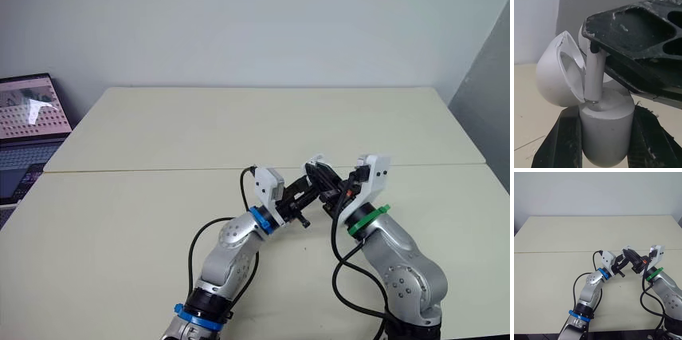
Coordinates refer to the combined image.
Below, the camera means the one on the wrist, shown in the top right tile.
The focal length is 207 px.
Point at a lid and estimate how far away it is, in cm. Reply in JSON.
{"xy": [556, 71], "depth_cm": 7.1}
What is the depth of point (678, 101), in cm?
7.4
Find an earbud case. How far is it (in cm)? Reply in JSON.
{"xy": [606, 134], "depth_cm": 7.3}
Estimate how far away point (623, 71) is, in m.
0.070
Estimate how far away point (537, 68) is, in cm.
7.6
